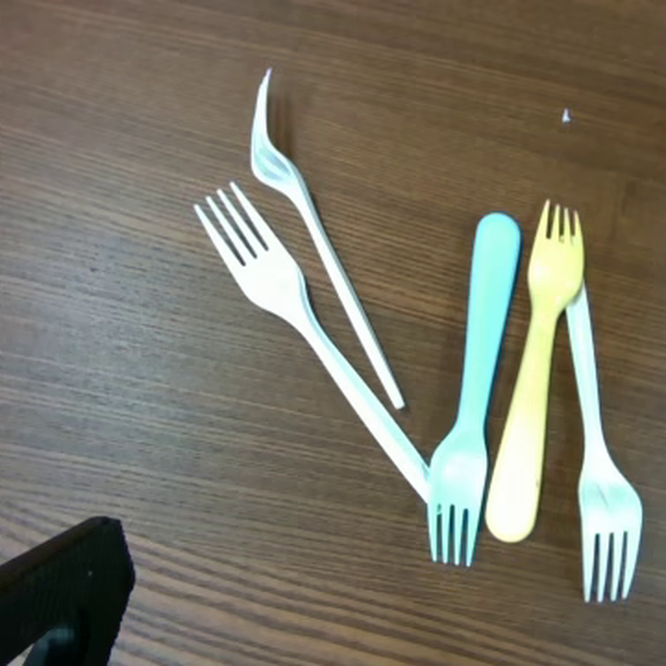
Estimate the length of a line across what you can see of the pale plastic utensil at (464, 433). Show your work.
Real size ≈ 15.9 cm
Endpoints: (445, 561), (497, 213)
Apparent size = √((497 - 445)² + (561 - 213)²) = 352 px
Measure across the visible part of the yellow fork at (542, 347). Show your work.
Real size ≈ 15.9 cm
Endpoints: (507, 541), (567, 210)
Apparent size = √((567 - 507)² + (541 - 210)²) = 336 px
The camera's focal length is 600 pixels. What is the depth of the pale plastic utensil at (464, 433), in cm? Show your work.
Distance = focal length · real size / apparent size = 600 · 15.9 / 352 = 27.1 cm
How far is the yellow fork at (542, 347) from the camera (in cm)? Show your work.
Distance = focal length · real size / apparent size = 600 · 15.9 / 336 = 28.4 cm
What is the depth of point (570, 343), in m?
0.28
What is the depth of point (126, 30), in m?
0.29
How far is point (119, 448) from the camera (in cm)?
25.1
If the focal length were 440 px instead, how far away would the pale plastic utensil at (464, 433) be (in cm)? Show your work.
Distance = focal length · real size / apparent size = 440 · 15.9 / 352 = 19.9 cm
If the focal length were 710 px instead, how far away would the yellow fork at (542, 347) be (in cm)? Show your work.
Distance = focal length · real size / apparent size = 710 · 15.9 / 336 = 33.6 cm
